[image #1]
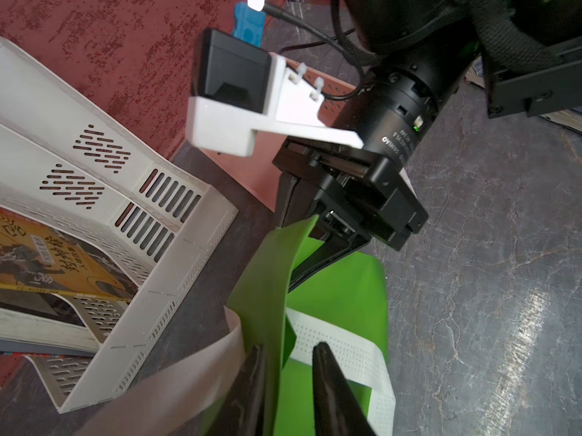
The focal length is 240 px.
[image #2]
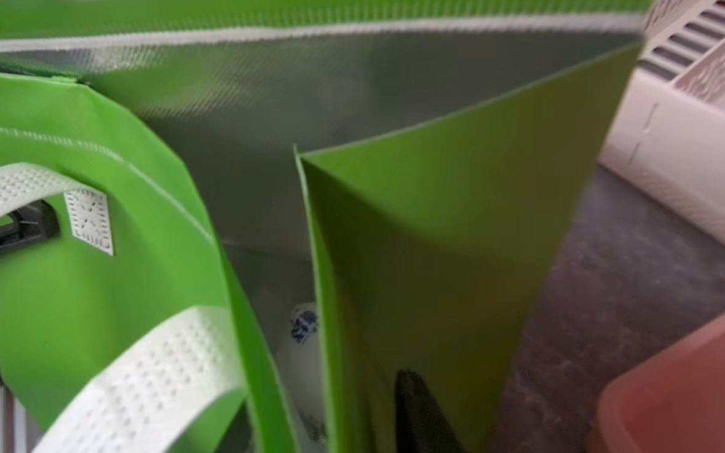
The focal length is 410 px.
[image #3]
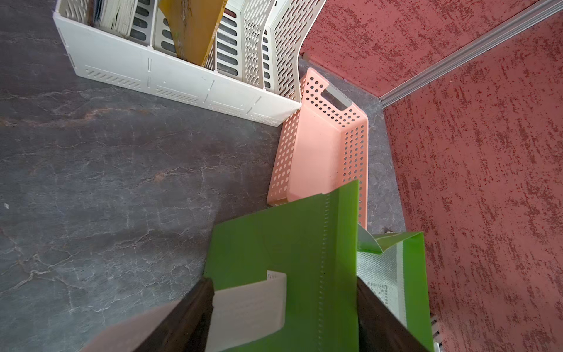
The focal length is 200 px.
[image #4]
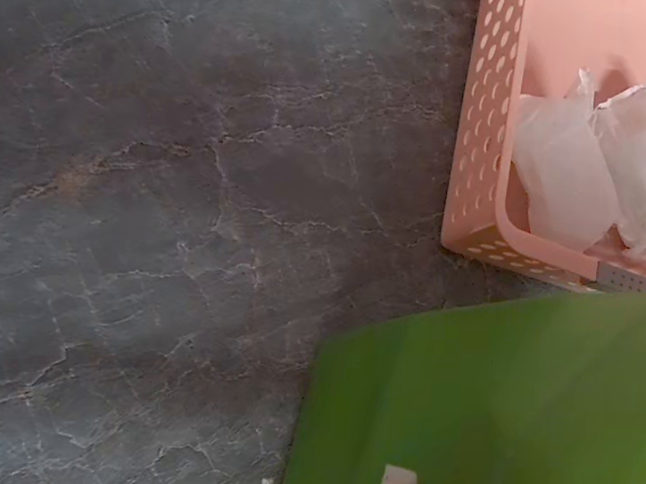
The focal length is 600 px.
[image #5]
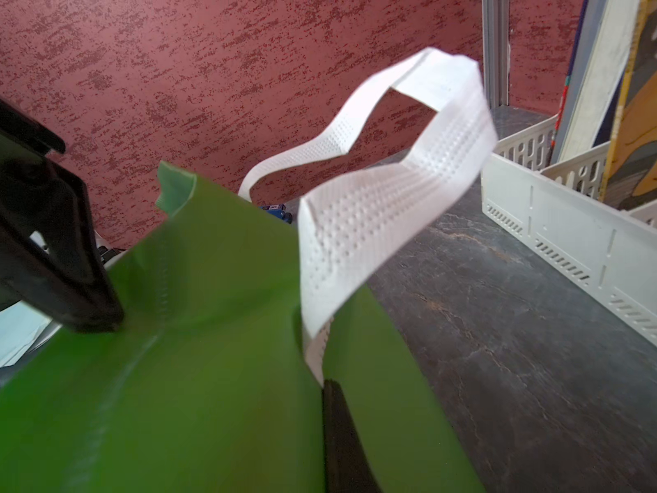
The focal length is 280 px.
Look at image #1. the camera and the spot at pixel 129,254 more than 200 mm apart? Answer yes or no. Yes.
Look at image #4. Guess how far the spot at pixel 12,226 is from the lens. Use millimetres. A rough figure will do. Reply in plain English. From where the picture was taken, the spot at pixel 12,226 is about 305 mm away.
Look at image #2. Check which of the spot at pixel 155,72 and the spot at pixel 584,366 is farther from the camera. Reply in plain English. Of the spot at pixel 155,72 and the spot at pixel 584,366, the one with the larger depth is the spot at pixel 584,366.
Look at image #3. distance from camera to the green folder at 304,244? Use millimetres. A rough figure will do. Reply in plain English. The green folder at 304,244 has a depth from the camera of 132 mm.
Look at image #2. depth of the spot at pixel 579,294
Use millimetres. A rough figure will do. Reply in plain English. From the lens, the spot at pixel 579,294 is about 310 mm away.
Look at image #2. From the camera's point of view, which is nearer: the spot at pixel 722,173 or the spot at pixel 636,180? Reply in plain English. Comparing the spot at pixel 722,173 and the spot at pixel 636,180, the smaller distance from the camera belongs to the spot at pixel 722,173.
